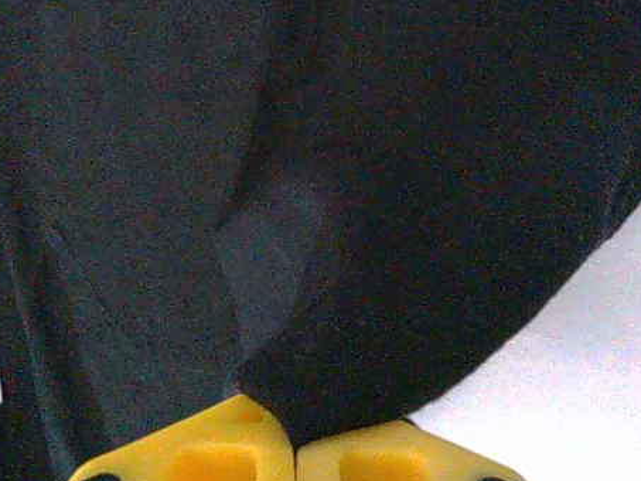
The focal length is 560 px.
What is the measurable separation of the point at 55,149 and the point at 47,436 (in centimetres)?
18.8

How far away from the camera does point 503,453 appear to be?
0.202m

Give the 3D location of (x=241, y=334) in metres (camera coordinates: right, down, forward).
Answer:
(-0.036, 0.043, 0.255)

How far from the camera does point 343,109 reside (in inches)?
8.71

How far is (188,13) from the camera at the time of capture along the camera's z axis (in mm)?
268

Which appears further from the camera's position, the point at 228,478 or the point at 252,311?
the point at 252,311

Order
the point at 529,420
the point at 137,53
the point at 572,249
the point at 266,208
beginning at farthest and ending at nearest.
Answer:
1. the point at 137,53
2. the point at 266,208
3. the point at 529,420
4. the point at 572,249

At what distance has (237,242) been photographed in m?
0.253

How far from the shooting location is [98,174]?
318 mm

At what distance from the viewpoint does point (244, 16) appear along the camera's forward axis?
246mm

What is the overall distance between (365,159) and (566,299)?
84mm

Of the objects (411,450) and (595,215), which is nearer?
(411,450)

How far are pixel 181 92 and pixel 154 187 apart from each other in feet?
0.173

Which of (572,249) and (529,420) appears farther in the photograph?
(529,420)

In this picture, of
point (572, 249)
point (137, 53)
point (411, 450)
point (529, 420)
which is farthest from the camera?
point (137, 53)

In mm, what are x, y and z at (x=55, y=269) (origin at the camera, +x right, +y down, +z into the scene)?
(-172, 19, 353)

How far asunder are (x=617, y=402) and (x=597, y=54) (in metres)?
0.109

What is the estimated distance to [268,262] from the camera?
23.5cm

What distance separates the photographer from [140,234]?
0.300 metres

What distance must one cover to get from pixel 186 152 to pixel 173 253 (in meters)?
0.053

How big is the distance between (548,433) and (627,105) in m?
0.109

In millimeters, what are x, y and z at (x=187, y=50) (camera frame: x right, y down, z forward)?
(-67, -95, 270)

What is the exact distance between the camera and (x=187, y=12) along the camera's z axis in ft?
0.880
